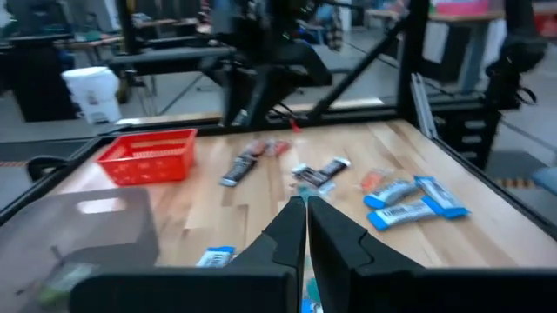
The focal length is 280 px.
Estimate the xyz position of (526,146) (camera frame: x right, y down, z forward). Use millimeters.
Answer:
(1972, -102, 2236)

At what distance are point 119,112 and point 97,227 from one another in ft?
11.859

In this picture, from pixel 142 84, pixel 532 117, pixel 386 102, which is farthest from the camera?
pixel 532 117

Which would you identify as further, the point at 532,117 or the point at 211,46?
the point at 532,117

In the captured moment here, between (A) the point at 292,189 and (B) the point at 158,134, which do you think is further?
(B) the point at 158,134

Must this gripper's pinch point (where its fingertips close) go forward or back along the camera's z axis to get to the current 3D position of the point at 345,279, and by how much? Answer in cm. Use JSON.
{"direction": "back", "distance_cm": 4.7}

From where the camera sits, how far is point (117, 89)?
11.005 feet

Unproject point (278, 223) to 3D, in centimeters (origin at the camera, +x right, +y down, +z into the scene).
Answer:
(-0.1, 1.8, 8.1)

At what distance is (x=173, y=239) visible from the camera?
1.211 feet

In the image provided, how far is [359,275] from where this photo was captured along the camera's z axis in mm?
55

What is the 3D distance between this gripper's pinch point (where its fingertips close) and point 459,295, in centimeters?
7.5

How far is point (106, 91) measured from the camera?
325.4 centimetres

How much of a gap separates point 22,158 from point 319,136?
3.309 meters

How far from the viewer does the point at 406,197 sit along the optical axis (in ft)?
1.338

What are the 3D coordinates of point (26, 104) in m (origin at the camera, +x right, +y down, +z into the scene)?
(-3.097, -0.663, 3.396)

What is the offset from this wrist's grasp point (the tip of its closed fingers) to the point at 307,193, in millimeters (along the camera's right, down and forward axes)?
(30, 33, 317)

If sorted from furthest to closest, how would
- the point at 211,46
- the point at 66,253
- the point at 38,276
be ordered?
1. the point at 211,46
2. the point at 66,253
3. the point at 38,276

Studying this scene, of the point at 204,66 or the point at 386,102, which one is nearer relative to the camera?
the point at 204,66

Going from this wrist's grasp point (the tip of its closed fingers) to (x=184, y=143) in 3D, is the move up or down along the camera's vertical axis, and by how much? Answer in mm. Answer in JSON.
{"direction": "up", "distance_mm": 51}

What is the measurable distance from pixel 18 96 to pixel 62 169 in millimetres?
3997

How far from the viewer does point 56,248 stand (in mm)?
341

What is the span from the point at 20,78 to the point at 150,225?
4.251 m

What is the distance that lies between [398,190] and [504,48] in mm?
484

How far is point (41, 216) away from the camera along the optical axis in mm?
324

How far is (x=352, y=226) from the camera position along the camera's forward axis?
0.257 feet

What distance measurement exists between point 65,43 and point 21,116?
129.5 centimetres

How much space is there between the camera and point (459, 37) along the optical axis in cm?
298.6
